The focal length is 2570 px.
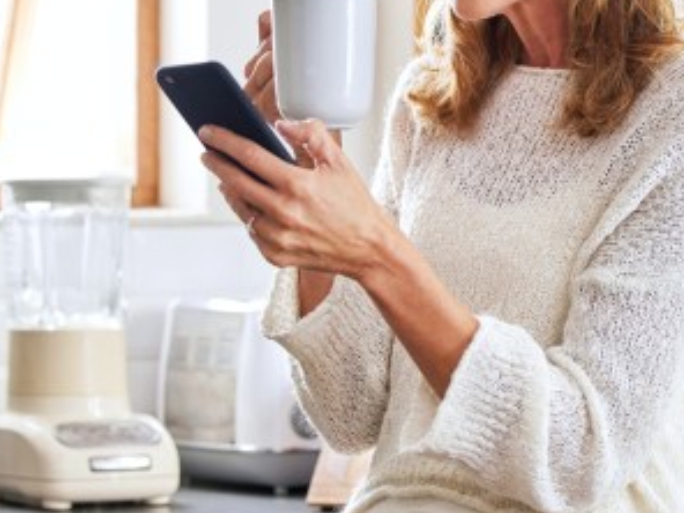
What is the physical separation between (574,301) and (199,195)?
1670 mm

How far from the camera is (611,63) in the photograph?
2.40 metres

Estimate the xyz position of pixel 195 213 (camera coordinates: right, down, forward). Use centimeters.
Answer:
(-22, -6, 388)

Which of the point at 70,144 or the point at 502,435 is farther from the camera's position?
the point at 70,144

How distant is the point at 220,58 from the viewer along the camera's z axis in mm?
3826

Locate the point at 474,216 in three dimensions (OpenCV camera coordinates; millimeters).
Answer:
(126, -38, 2436)

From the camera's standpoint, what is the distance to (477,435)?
2216 millimetres

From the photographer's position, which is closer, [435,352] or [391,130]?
[435,352]

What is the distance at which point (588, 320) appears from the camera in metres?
2.25

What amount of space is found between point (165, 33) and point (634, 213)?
178 centimetres

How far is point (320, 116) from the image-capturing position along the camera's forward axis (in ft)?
7.71

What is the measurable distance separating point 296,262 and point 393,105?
1.68 feet

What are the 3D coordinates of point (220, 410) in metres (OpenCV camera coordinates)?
(-0.17, 0.22, 3.64)

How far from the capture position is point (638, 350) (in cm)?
224

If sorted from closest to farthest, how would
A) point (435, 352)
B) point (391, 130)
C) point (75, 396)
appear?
1. point (435, 352)
2. point (391, 130)
3. point (75, 396)

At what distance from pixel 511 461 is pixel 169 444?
1.31 m

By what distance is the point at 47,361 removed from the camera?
11.6ft

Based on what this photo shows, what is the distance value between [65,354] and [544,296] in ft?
4.30

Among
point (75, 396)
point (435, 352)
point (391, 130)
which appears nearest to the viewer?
point (435, 352)

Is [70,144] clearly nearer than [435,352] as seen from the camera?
No

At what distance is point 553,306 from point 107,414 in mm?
1307

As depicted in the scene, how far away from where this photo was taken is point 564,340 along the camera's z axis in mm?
2270

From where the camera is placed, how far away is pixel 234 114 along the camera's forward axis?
2167 millimetres
